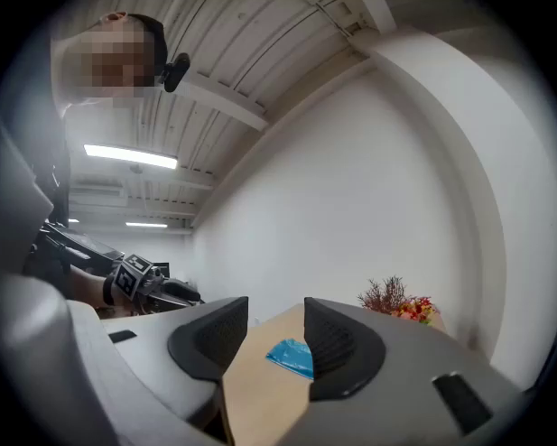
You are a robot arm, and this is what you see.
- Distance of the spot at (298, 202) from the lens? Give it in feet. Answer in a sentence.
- I'd say 4.1 ft.
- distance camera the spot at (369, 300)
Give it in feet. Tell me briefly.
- 1.6 ft or so.
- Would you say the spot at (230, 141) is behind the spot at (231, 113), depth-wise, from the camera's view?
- Yes
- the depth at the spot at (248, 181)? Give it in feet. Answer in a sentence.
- Its depth is about 6.1 ft.
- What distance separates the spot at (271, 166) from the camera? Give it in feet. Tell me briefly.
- Depth: 5.1 ft.
